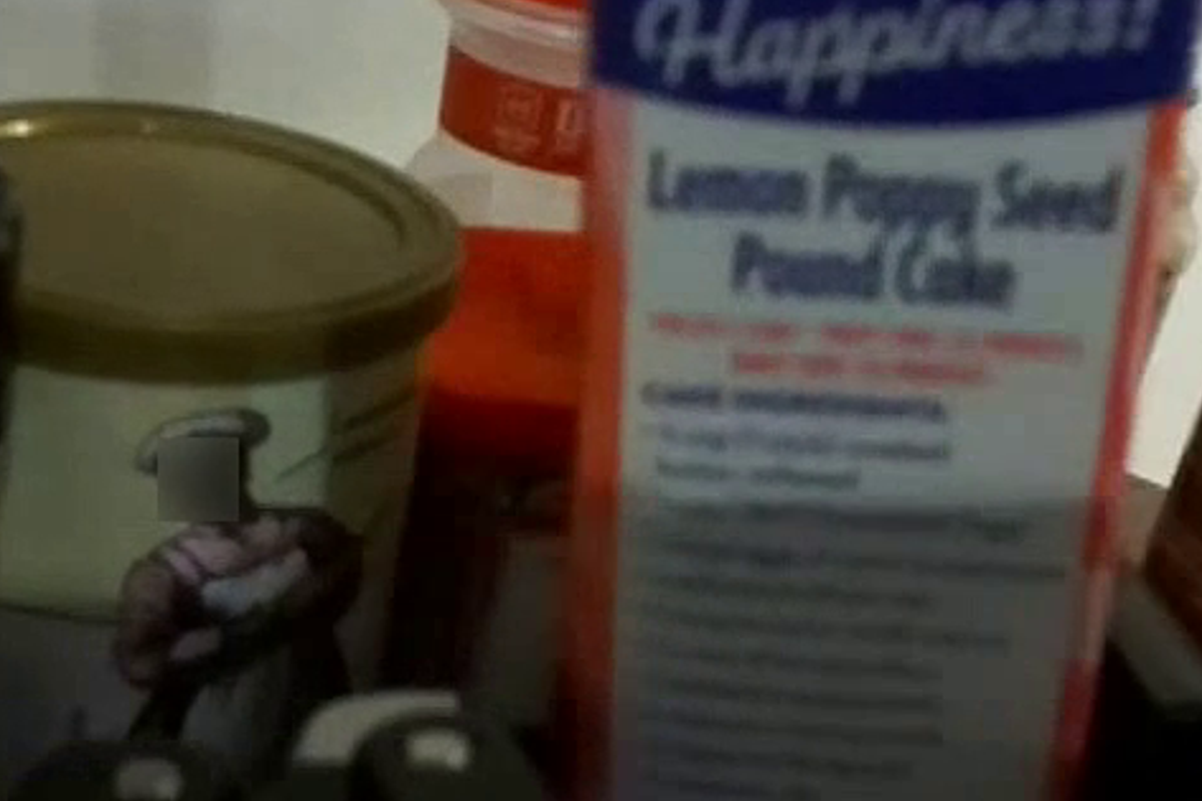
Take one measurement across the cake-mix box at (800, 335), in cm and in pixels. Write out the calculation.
True span ≈ 3.5 cm
Endpoints: (589, 299), (1133, 392)
Span in the image = √((1133 - 589)² + (392 - 299)²) = 552 px
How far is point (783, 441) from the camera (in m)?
0.122
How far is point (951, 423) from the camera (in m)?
0.120
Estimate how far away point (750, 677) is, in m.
0.131
